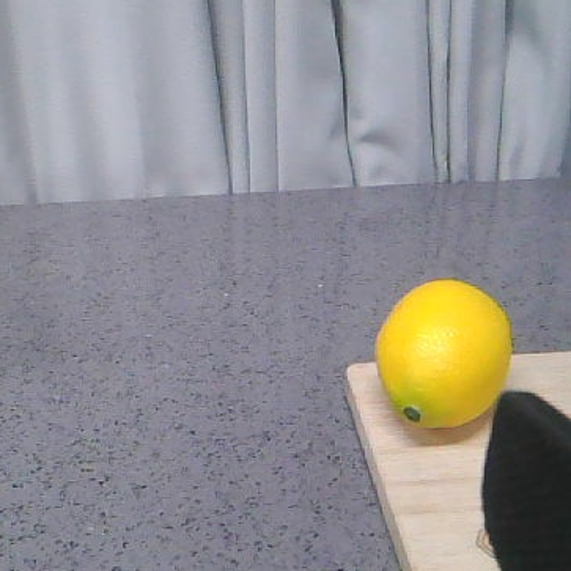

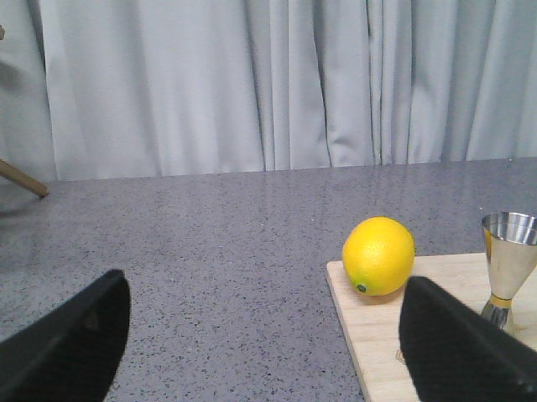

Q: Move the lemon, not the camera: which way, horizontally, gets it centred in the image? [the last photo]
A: left
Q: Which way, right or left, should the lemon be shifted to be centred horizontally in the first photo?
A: left
